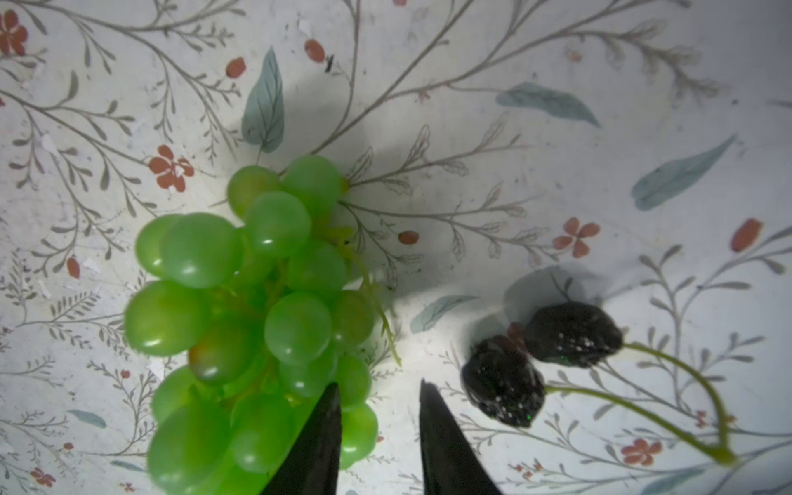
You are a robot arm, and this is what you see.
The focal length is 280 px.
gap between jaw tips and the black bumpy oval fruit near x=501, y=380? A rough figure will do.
4 cm

